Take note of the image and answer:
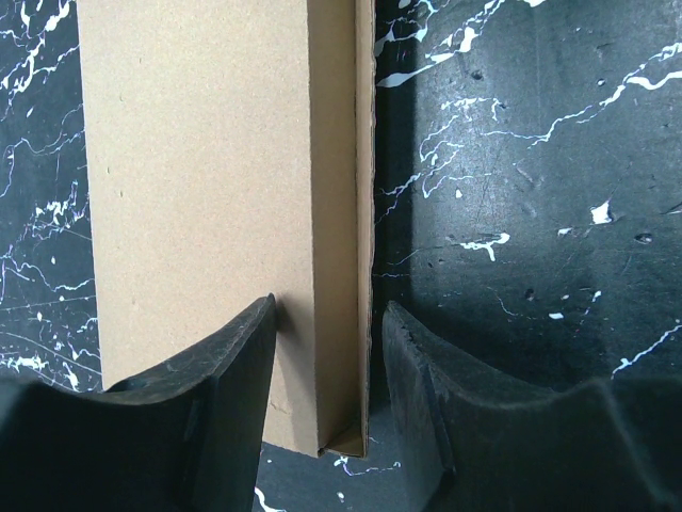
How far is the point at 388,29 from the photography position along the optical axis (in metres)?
0.152

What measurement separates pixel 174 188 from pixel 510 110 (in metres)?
0.128

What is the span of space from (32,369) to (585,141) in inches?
14.85

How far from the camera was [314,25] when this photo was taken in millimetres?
134

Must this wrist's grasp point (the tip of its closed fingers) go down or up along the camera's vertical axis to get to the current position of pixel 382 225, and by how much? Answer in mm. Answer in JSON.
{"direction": "up", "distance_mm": 32}

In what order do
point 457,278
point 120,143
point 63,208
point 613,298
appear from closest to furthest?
1. point 613,298
2. point 457,278
3. point 120,143
4. point 63,208

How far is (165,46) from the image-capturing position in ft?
0.537

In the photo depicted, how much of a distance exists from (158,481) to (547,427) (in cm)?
5.1

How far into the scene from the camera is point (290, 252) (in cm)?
14.4

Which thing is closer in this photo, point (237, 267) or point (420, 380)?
point (420, 380)

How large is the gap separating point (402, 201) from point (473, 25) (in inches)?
2.47

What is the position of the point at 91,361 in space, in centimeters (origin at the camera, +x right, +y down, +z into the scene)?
(-15.9, 6.7, 27.1)

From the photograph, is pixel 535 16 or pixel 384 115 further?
pixel 384 115

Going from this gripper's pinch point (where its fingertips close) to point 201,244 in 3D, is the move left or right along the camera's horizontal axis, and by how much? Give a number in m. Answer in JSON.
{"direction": "left", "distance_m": 0.050}

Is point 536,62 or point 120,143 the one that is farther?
point 120,143

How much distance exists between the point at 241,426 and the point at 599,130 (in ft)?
0.424

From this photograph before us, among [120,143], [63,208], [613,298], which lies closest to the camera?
[613,298]

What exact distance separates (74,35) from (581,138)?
281mm

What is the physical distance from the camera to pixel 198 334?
0.559 ft

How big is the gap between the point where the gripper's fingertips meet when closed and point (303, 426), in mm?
43

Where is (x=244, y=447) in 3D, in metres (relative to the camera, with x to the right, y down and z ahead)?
(-0.021, 0.045, 0.100)

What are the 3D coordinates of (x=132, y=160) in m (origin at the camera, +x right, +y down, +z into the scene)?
(-0.087, -0.043, 0.180)

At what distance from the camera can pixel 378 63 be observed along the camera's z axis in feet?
0.510

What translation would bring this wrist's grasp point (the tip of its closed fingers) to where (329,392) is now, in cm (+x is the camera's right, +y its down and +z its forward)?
(0.1, 3.0, 0.3)

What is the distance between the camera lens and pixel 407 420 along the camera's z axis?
100mm

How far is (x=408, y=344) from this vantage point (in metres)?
0.103

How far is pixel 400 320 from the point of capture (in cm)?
12.2
